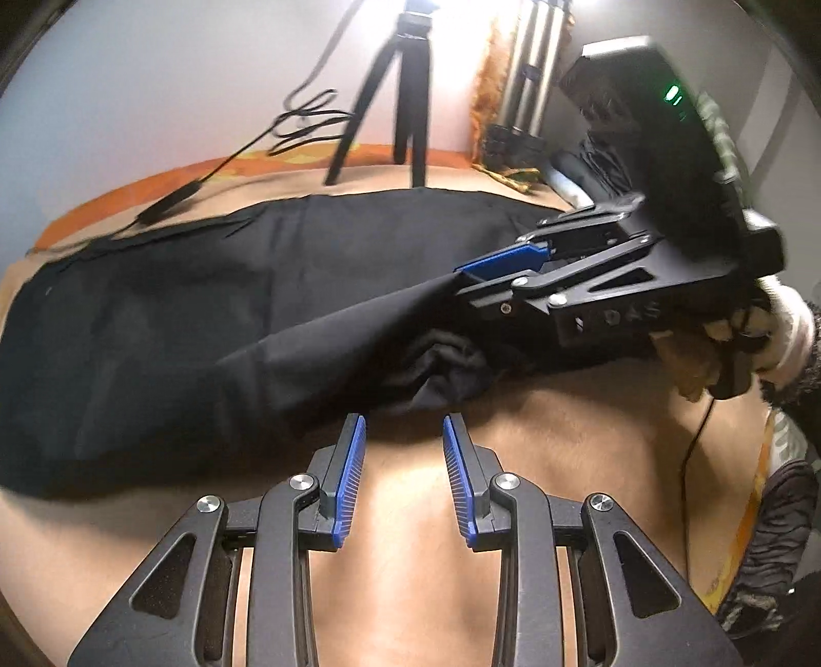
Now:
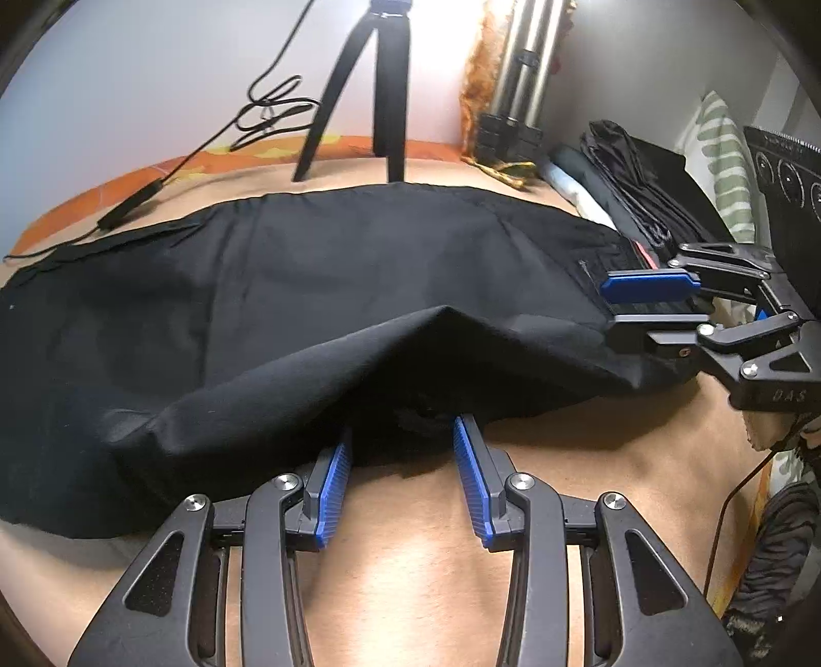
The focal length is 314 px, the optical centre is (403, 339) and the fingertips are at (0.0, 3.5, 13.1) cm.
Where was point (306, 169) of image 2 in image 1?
[337, 174]
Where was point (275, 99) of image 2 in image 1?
[311, 110]
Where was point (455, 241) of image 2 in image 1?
[475, 237]
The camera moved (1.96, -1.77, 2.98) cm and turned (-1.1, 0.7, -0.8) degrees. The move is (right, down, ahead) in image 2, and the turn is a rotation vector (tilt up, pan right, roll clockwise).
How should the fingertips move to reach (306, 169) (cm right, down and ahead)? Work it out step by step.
In image 1: (337, 174)
Lens distortion: too large to triangulate
Estimated depth: about 22.8 cm
Right of the camera: about -8.2 cm
Down from the camera: about -14.4 cm
Offset = (right, down, depth) - fingertips = (-8.2, -14.4, 22.8) - (0.0, 3.5, 13.1) = (-8.2, -17.9, 9.7) cm
If I closed now, would that point be between the fingertips? no
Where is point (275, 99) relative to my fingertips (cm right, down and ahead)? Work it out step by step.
In image 1: (311, 110)
Lens distortion: too large to triangulate
Estimated depth: about 16.9 cm
Right of the camera: about -9.6 cm
Down from the camera: about -18.0 cm
Offset = (right, down, depth) - fingertips = (-9.6, -18.0, 16.9) - (0.0, 3.5, 13.1) = (-9.6, -21.5, 3.8) cm
If I closed now, would that point be between the fingertips? no
